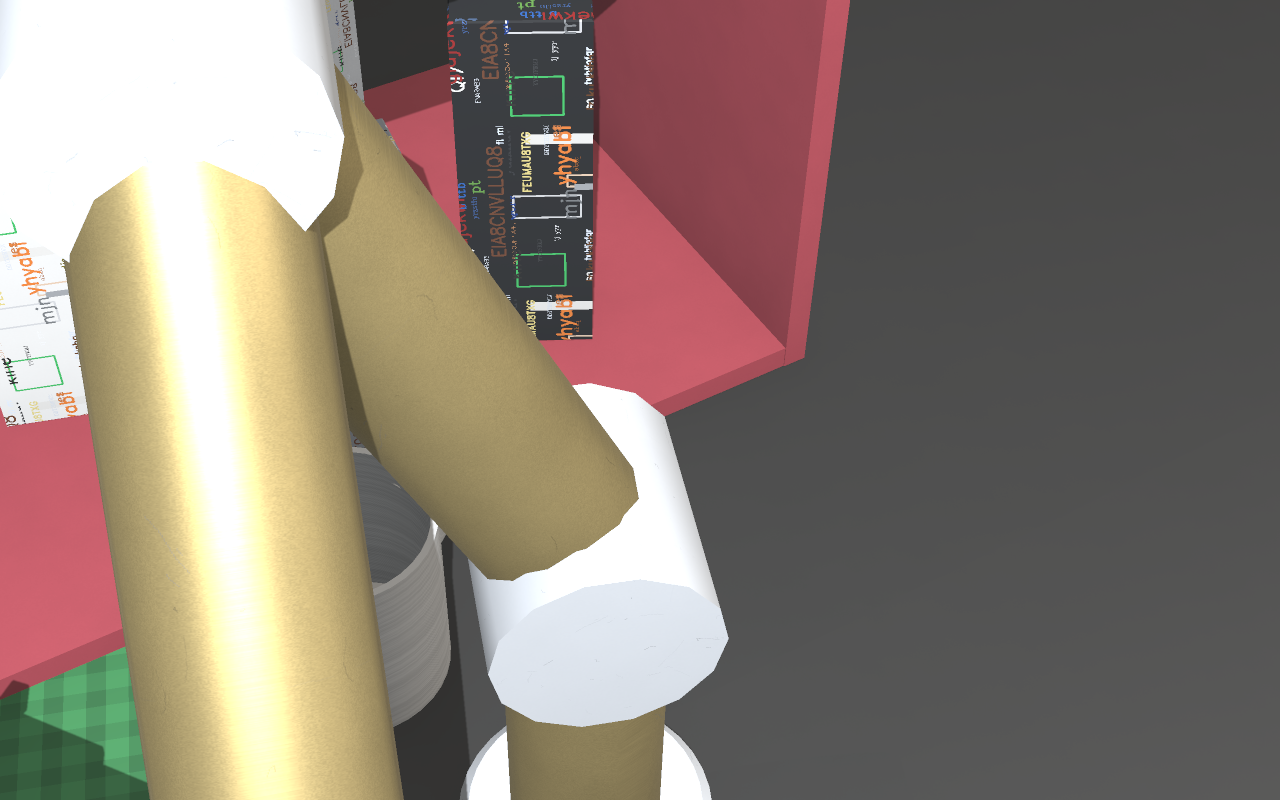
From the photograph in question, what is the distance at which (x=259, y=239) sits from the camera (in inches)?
15.24

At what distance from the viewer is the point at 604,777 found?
2.029 ft

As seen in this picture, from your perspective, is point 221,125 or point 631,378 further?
point 631,378

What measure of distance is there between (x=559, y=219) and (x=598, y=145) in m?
0.178

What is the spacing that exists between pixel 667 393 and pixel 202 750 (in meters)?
0.494

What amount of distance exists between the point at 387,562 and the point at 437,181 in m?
0.272

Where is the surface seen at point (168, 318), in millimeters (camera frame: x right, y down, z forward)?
(-102, -18, 380)

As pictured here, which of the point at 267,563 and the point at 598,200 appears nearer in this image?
the point at 267,563

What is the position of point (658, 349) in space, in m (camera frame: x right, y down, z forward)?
(0.009, -0.025, 0.886)

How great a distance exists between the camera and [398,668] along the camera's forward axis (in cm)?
72.0

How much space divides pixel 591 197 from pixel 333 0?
0.640 feet

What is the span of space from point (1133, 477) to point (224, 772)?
0.571m

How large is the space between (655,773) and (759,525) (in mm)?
203

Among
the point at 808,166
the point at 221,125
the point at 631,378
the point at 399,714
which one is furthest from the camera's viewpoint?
the point at 631,378

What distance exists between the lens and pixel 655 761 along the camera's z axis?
639 mm

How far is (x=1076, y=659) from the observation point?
0.778m

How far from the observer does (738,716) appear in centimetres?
75.3

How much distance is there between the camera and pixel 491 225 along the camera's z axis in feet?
2.724

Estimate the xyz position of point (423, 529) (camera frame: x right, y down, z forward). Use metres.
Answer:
(-0.091, 0.054, 0.740)

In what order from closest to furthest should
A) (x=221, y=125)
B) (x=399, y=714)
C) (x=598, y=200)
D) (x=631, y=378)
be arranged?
(x=221, y=125)
(x=399, y=714)
(x=631, y=378)
(x=598, y=200)

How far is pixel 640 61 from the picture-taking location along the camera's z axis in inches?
35.94

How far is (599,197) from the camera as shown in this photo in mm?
966
